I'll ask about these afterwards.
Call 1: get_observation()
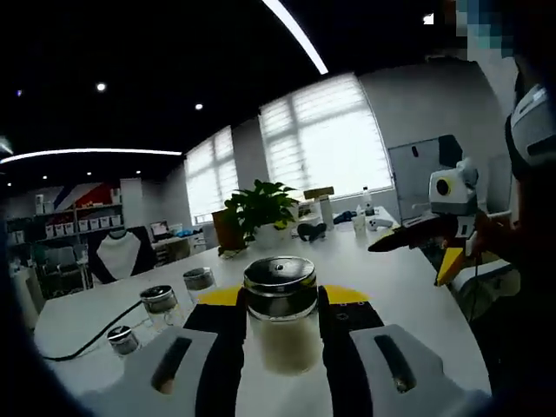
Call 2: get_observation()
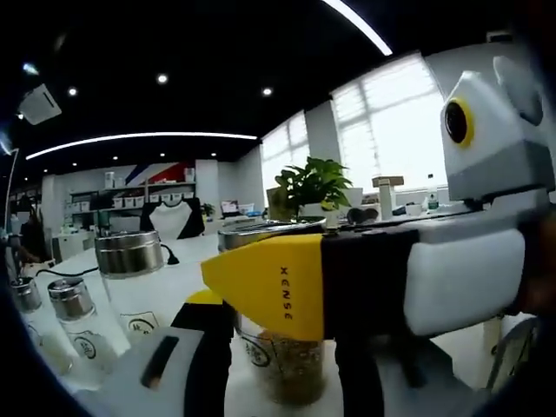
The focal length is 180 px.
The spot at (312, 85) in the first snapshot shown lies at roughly 2.34 metres from the camera.
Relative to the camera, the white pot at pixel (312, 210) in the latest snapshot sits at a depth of 0.84 metres.
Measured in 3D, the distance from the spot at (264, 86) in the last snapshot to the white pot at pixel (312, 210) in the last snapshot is 2.80 metres.
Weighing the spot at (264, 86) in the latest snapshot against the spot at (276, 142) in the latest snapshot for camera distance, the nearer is the spot at (264, 86) in the latest snapshot.
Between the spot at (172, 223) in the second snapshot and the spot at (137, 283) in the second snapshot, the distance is 0.85 metres.
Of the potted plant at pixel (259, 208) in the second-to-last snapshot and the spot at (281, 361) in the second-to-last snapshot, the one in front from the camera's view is the spot at (281, 361) in the second-to-last snapshot.
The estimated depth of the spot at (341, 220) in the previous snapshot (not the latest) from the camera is 1.28 metres.
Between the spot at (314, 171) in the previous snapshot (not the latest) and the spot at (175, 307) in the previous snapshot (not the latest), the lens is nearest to the spot at (175, 307) in the previous snapshot (not the latest).
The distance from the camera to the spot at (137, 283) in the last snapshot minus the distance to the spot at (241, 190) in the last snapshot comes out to -5.23 metres.
